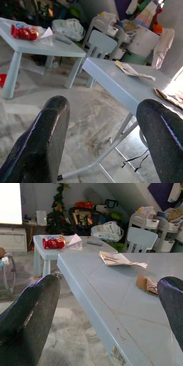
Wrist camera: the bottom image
A straight line from the surface at (91, 299) to the surface at (139, 268) would be twenty-six centimetres long.
From the viewpoint of this photo, the surface at (135, 323) is twenty-eight centimetres away.
Seen from the camera, the surface at (69, 256) lies at a depth of fifty centimetres.
